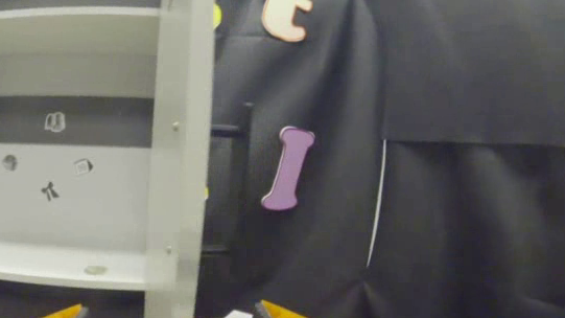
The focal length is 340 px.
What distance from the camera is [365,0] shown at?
1.192 metres

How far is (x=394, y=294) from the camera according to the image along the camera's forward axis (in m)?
1.040

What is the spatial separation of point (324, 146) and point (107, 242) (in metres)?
0.779

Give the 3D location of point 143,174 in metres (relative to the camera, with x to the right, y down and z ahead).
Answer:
(-0.283, 0.034, 0.644)

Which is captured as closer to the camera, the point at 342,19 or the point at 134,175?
the point at 134,175

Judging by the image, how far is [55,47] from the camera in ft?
1.695

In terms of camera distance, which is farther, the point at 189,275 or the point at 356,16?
the point at 356,16

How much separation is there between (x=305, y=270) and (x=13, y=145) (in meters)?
0.999

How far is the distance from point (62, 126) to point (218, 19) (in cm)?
68.0

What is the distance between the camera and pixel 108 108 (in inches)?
23.89

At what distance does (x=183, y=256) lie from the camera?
0.638ft

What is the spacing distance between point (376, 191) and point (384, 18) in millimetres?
718

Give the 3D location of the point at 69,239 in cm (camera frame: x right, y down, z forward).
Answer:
(-39.9, 17.6, 52.9)

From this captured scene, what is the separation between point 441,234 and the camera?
0.926 metres

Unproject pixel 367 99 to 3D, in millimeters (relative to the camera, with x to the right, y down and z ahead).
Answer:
(313, -233, 1163)

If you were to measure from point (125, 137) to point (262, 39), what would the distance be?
2.128 ft

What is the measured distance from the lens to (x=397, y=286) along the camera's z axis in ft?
3.404

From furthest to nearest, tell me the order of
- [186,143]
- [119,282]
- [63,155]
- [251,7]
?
[251,7] → [63,155] → [119,282] → [186,143]

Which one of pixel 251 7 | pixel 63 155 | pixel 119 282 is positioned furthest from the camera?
pixel 251 7

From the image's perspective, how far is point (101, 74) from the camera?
59.7 centimetres

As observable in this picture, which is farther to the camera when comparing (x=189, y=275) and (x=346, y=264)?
(x=346, y=264)

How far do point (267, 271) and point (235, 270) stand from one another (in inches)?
4.49

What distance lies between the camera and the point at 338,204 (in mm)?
1143
